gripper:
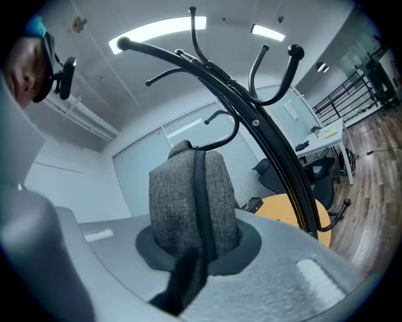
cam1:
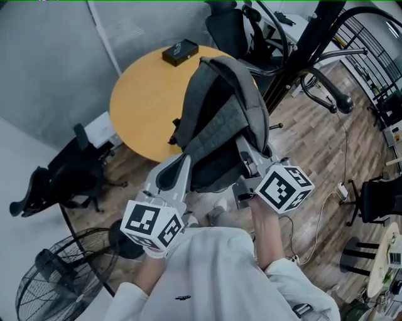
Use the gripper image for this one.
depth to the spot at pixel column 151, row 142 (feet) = 5
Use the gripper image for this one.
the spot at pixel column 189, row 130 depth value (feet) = 5
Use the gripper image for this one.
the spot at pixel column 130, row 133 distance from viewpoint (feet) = 5
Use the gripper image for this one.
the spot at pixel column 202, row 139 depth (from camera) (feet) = 5
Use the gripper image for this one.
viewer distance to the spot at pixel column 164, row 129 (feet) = 5
